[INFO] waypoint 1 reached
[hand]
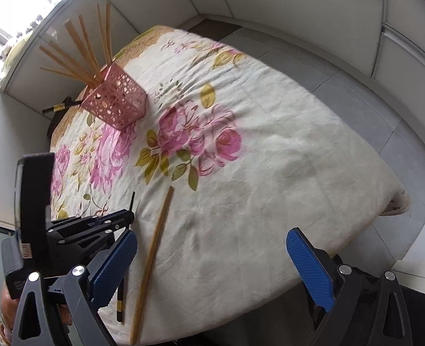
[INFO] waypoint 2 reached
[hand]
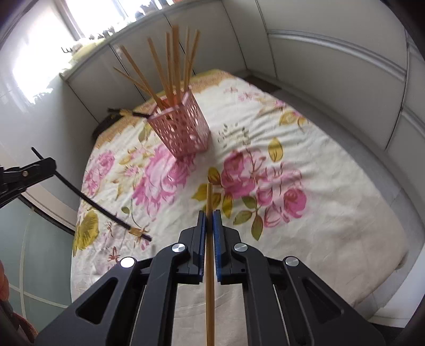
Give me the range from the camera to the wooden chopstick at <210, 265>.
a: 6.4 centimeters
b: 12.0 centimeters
b

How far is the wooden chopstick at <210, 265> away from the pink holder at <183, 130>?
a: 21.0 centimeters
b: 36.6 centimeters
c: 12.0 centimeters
a

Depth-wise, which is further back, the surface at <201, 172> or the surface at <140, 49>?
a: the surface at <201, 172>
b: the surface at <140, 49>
b

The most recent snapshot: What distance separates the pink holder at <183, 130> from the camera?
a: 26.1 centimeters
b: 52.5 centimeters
a

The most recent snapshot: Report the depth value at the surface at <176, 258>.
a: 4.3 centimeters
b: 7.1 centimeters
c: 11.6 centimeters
b

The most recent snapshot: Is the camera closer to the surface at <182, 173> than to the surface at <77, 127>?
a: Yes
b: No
a

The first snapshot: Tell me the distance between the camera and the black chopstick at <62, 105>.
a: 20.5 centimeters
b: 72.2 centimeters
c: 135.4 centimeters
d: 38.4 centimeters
a

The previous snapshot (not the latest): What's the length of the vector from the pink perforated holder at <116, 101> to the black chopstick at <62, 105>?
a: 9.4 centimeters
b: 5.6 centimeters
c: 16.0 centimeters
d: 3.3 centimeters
a

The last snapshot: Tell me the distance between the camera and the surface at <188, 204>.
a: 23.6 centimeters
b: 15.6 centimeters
a

